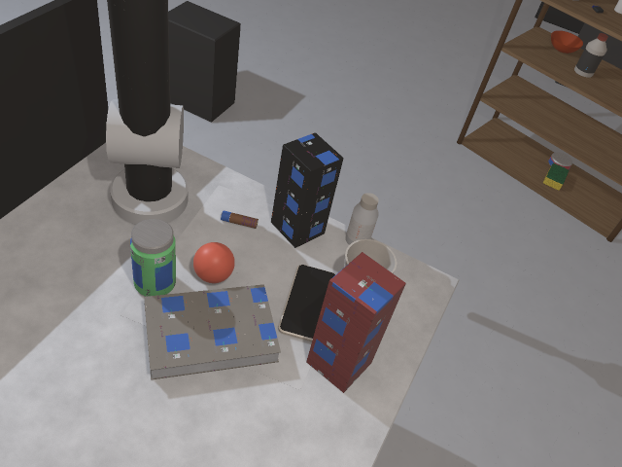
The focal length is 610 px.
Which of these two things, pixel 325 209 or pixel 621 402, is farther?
pixel 621 402

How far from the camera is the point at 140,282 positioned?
928 mm

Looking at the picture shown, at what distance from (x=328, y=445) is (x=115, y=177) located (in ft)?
1.939

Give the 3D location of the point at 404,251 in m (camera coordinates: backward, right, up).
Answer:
(-1.981, 0.307, -0.059)

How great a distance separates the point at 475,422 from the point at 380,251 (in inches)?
32.74

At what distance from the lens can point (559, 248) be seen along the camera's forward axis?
2.107 m

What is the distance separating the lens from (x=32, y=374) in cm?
83.9

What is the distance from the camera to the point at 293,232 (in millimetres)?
1054

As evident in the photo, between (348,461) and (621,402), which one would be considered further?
(621,402)

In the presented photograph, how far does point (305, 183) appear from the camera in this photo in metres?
0.967

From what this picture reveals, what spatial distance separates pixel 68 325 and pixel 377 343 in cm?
45.8

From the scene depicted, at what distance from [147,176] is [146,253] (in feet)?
0.593

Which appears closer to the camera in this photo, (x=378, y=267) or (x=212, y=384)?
(x=378, y=267)

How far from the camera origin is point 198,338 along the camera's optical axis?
88.7cm

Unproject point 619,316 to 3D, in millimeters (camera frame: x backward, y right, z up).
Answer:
(-1933, 984, -265)

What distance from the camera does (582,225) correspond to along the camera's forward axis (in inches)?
87.09

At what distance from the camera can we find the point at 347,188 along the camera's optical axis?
2.149 meters

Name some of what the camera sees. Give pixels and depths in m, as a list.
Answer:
- phone (304,303): 0.985 m
- ball (214,263): 0.947 m
- box (354,320): 0.784 m
- battery (239,219): 1.079 m
